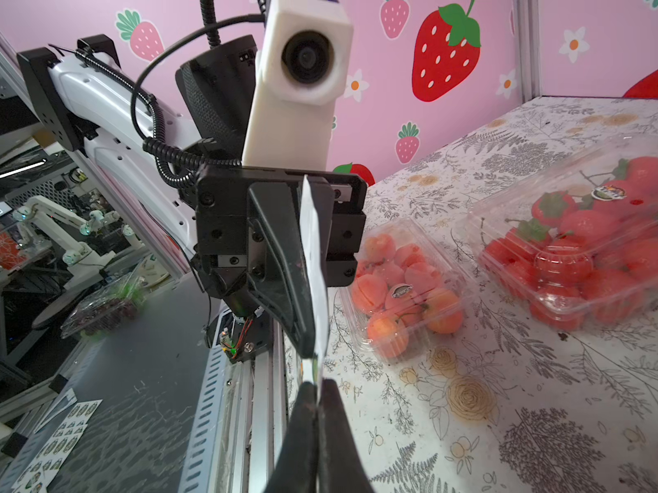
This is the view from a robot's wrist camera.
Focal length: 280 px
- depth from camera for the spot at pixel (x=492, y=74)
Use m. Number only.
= 0.720
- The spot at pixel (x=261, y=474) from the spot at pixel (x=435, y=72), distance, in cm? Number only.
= 80.9
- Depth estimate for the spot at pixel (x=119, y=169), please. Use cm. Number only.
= 35.0
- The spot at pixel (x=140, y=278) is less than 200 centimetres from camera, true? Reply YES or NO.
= YES.
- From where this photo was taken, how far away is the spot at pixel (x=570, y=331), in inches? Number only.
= 10.8
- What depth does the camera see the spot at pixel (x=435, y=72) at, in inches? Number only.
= 27.1
